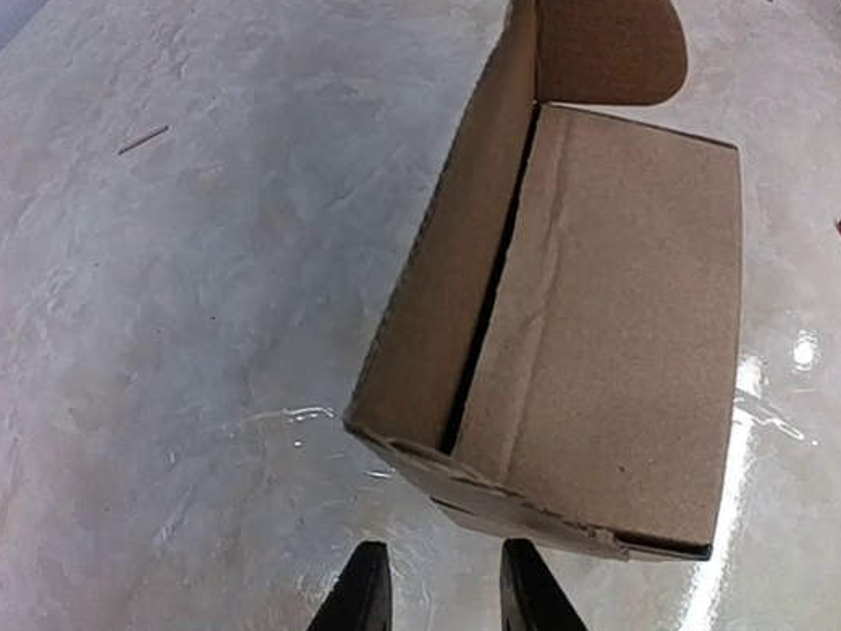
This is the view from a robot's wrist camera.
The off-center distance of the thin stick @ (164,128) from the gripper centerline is 17 cm left.
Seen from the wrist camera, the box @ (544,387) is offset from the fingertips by 2 cm right.
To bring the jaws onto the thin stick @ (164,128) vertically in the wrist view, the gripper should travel 3 cm up.
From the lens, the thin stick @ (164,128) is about 31 cm away.
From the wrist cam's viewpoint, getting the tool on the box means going up.
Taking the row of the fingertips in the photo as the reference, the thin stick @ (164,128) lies above it.
